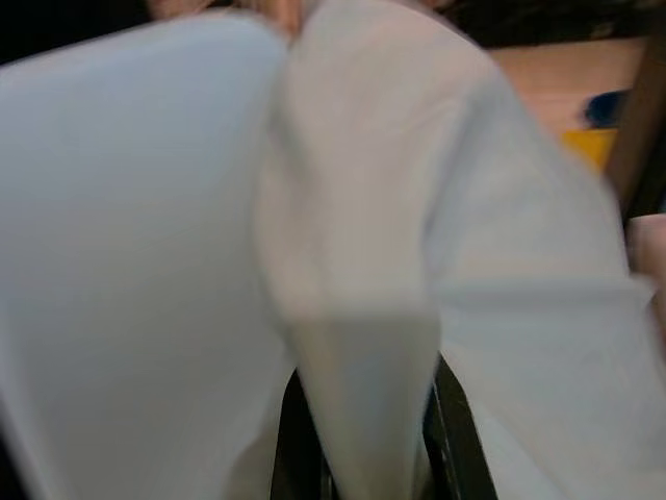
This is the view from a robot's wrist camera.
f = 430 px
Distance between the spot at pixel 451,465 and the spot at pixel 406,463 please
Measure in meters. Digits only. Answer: 0.007
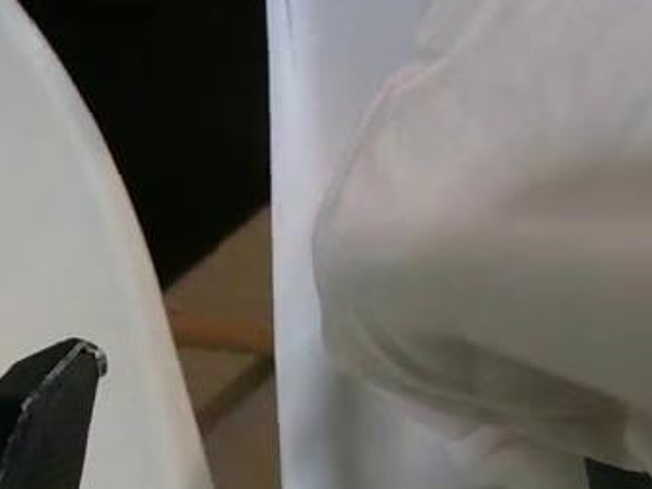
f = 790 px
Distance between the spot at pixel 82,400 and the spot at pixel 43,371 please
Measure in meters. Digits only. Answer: 0.008
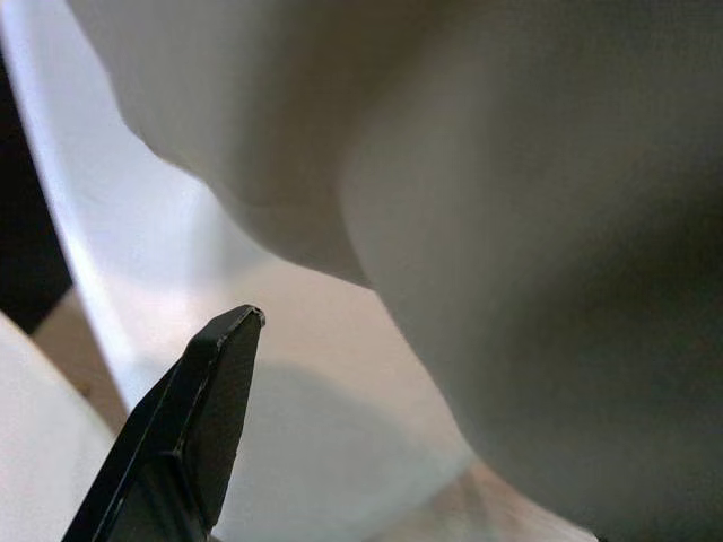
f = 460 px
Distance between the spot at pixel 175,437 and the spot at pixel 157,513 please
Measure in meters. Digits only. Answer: 0.012
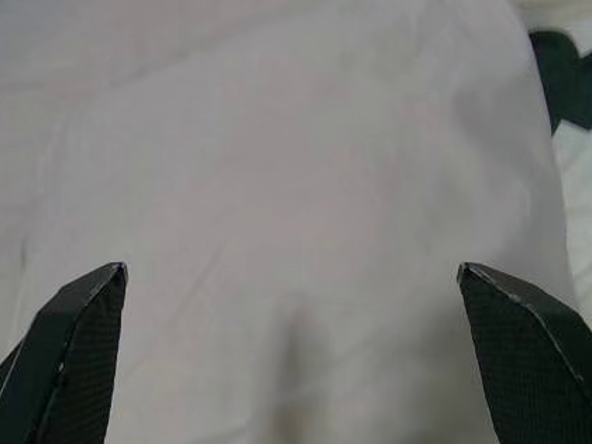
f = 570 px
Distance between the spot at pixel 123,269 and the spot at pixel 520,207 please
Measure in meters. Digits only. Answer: 0.205
